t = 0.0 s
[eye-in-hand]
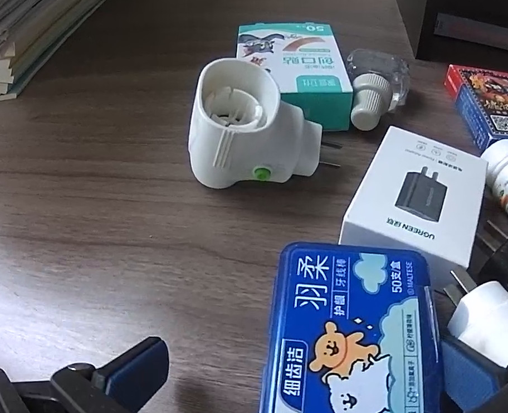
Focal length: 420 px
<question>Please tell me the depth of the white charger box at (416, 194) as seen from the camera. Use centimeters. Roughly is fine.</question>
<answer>Estimated at 18 cm.</answer>
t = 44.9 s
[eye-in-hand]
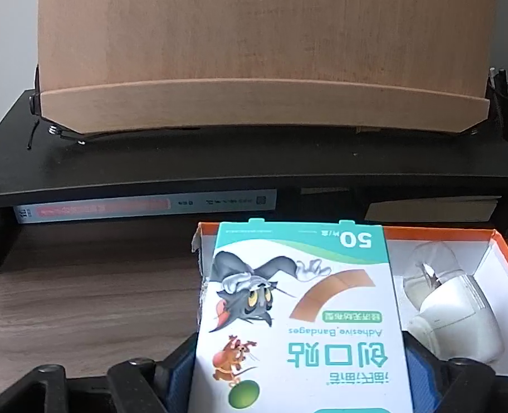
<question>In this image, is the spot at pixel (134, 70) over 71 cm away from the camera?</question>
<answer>no</answer>
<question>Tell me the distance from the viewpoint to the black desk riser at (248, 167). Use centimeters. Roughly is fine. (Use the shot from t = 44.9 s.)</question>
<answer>Approximately 29 cm.</answer>
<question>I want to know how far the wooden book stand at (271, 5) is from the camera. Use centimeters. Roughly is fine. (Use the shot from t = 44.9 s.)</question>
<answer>Depth: 29 cm.</answer>
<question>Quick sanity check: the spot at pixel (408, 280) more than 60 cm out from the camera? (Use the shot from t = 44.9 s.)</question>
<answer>no</answer>
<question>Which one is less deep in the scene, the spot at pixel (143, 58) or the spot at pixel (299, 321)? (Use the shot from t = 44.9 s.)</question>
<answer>The spot at pixel (299, 321) is closer.</answer>
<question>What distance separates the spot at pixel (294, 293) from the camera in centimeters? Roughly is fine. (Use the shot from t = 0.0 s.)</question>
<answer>It's about 14 cm away.</answer>
